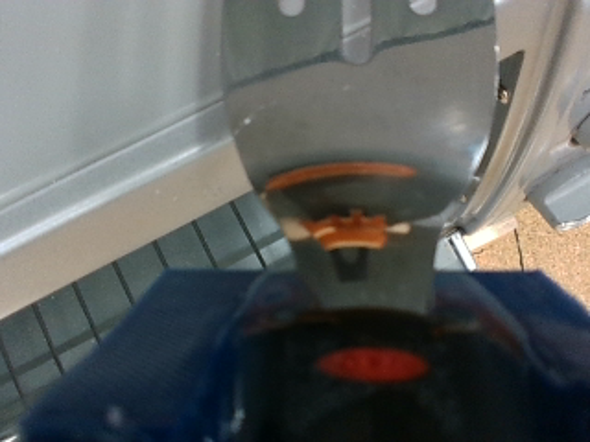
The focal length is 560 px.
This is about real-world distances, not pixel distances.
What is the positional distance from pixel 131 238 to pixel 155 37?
4.7cm

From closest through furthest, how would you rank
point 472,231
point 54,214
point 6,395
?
point 54,214
point 6,395
point 472,231

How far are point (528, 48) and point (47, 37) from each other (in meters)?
0.12

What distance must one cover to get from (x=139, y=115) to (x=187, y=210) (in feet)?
0.08

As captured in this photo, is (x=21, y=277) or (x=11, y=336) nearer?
(x=21, y=277)

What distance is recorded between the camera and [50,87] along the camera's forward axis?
13.0cm

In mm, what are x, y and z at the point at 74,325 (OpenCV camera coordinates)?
(-92, 42, 227)

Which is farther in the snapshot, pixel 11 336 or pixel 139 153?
pixel 11 336

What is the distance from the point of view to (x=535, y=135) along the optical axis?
20.2cm

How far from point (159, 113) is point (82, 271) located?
42mm

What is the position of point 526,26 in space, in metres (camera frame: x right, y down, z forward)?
(0.057, -0.050, 0.146)

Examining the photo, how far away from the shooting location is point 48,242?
12.7 centimetres

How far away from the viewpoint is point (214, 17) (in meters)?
0.13

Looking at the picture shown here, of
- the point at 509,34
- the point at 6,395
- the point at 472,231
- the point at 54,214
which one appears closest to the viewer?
the point at 54,214

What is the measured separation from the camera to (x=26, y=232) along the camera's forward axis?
0.411 ft

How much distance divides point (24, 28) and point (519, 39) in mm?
123

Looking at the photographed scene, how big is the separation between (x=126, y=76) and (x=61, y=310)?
0.13 metres

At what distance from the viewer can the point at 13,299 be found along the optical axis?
0.429ft

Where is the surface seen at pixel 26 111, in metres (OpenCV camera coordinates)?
(-0.063, -0.025, 0.129)

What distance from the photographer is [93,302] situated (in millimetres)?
229

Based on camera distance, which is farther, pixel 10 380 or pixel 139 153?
pixel 10 380

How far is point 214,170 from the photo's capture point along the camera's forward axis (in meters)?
0.13

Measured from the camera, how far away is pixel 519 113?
0.615ft
